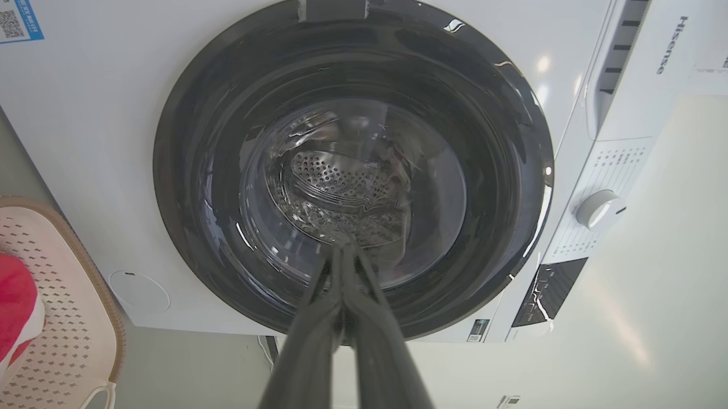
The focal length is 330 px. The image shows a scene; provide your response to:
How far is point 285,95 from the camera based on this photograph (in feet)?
1.126

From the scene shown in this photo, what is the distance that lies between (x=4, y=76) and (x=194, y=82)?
271 mm

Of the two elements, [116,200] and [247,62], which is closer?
[247,62]

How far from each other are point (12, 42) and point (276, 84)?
1.050 ft

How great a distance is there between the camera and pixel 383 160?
0.430 meters

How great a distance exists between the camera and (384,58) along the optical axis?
0.311 m

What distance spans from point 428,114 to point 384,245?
0.221 m

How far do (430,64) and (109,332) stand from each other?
0.542 m

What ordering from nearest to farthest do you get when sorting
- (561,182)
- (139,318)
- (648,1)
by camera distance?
(648,1) → (561,182) → (139,318)

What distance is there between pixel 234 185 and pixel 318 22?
0.227 meters

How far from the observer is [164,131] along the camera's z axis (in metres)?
0.349

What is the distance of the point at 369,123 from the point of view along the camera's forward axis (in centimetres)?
38.8

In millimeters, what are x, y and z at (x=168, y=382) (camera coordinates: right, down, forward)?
(-474, 433, 736)

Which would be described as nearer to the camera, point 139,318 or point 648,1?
point 648,1

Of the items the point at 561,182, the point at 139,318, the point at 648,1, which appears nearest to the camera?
the point at 648,1

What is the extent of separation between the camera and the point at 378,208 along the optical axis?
0.475 m

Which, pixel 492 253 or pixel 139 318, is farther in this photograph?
pixel 139 318

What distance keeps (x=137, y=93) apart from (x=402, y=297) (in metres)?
0.446

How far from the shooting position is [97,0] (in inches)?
11.91

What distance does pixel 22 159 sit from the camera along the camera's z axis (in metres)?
0.415

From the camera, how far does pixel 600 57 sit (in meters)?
0.330

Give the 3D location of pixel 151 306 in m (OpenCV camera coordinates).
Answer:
(-0.411, 0.198, 0.590)

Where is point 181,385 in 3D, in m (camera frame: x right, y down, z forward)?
(-0.468, 0.464, 0.780)
